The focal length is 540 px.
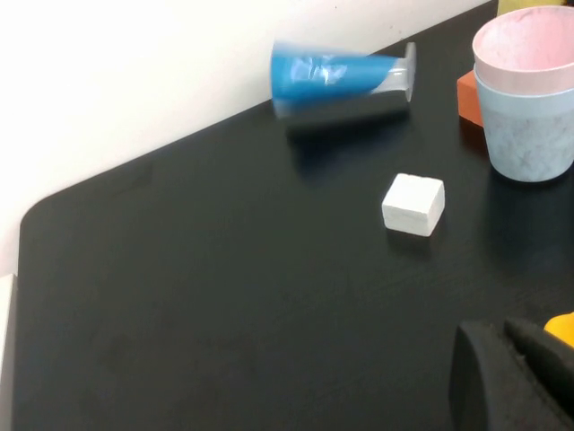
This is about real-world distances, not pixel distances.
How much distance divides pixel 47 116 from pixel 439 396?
1.477ft

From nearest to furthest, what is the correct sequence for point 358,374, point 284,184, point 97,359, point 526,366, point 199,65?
1. point 526,366
2. point 358,374
3. point 97,359
4. point 284,184
5. point 199,65

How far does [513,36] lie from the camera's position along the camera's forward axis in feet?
1.264

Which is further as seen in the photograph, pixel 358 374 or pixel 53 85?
pixel 53 85

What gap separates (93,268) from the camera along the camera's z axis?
0.492 meters

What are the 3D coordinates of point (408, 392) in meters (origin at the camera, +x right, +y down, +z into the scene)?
(0.071, 0.102, 0.327)

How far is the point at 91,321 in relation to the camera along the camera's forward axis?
444 mm

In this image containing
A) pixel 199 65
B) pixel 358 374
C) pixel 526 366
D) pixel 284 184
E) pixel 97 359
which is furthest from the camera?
pixel 199 65

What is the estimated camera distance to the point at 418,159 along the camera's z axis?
479 millimetres

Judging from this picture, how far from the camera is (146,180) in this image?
0.574 metres

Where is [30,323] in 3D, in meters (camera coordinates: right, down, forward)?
(-0.218, 0.086, 0.463)

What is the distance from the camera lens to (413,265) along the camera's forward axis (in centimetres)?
39.5

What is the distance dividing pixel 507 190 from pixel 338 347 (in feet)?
0.599

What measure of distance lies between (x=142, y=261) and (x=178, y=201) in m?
0.078

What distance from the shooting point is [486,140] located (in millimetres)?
426

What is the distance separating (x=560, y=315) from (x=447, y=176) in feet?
0.506

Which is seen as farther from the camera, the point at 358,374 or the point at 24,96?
the point at 24,96

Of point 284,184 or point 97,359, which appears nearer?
point 97,359

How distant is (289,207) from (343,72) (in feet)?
0.486

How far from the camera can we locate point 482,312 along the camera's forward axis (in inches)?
13.88

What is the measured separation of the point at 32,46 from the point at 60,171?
0.451 feet

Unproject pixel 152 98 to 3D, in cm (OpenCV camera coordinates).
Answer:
(-14.4, -12.9, 57.6)

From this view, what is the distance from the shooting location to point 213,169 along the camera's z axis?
0.555 m
